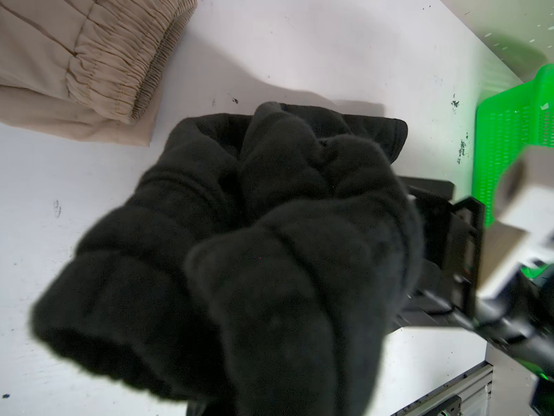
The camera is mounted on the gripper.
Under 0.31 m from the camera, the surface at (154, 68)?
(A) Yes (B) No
A
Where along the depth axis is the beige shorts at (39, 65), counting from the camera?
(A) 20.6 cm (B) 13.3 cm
B
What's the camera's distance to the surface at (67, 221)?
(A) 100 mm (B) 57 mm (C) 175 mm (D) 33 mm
C
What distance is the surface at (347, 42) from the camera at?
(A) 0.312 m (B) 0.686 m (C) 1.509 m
A
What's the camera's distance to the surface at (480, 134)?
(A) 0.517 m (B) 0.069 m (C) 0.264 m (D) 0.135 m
A
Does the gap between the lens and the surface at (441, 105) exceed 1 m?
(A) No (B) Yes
A
